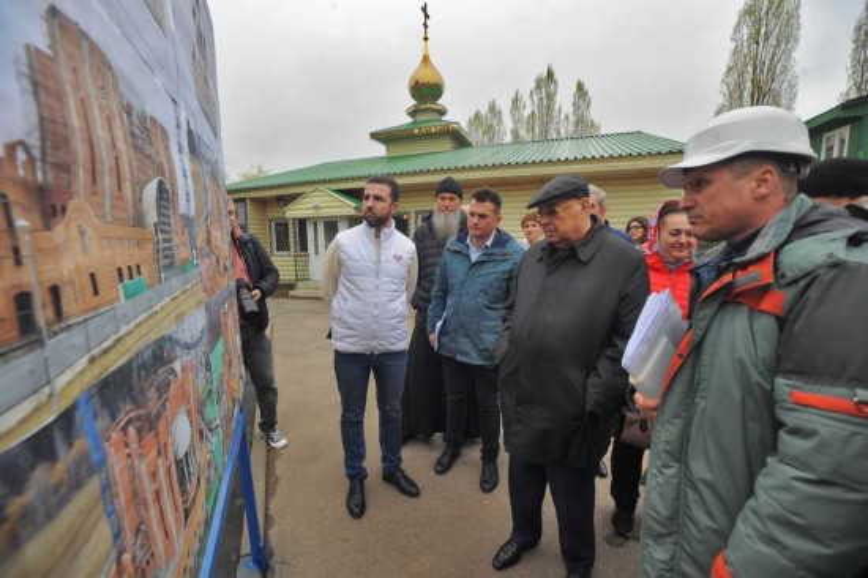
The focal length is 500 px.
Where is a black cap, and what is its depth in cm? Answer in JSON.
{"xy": [561, 190], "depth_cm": 172.4}
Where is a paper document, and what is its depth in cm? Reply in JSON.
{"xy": [654, 343], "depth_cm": 129.4}
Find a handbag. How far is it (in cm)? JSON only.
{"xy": [633, 425], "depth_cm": 198.0}
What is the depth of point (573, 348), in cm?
170.9
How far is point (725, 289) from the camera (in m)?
1.130
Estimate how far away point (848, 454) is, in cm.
92.9
